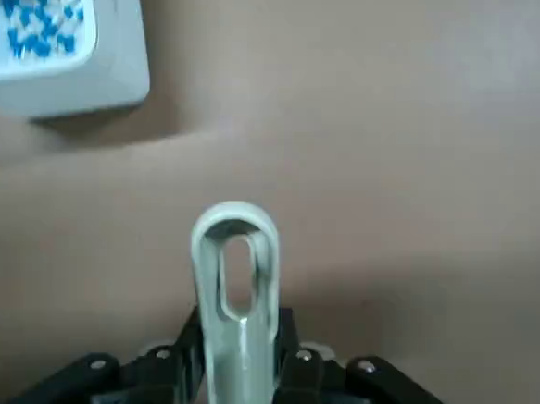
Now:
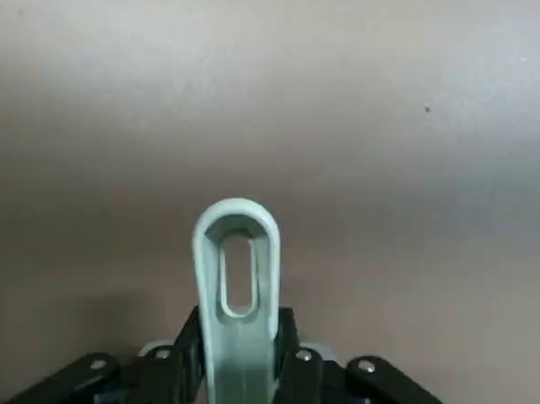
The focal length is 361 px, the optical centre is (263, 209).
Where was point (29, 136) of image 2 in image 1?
[105, 338]
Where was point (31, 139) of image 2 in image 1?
[107, 340]
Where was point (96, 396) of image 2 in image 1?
on the gripper
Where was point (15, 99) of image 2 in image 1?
[92, 315]
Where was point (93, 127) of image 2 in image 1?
[144, 330]
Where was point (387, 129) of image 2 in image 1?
[339, 317]
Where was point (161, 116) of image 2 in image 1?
hidden
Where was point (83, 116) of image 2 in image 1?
[137, 323]
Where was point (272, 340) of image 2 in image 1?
moved
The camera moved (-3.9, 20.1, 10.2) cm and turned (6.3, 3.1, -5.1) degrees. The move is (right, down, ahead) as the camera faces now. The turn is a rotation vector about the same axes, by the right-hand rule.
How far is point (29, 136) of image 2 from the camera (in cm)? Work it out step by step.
In image 1: (105, 338)
Lens distortion: small
Corrected for the turn = (105, 338) rotated by (-6.3, -3.1, 5.1) degrees = (60, 372)
Shift in y = 372 - 136 = 236 px
Pixels from centre = 372 - 209 = 163 px
Depth = (focal length * move down - pixels from centre * move ahead) / shift = (361 * 20.1 - 163 * 10.2) / 236 = (7256.1 - 1662.6) / 236 = 5593.5 / 236 = 23.7 cm
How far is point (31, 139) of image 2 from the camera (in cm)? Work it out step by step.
In image 1: (107, 340)
Lens distortion: small
Corrected for the turn = (107, 340) rotated by (-6.3, -3.1, 5.1) degrees = (61, 375)
Shift in y = 375 - 139 = 236 px
Pixels from centre = 375 - 209 = 166 px
Depth = (focal length * move down - pixels from centre * move ahead) / shift = (361 * 20.1 - 166 * 10.2) / 236 = (7256.1 - 1693.2) / 236 = 5562.9 / 236 = 23.6 cm
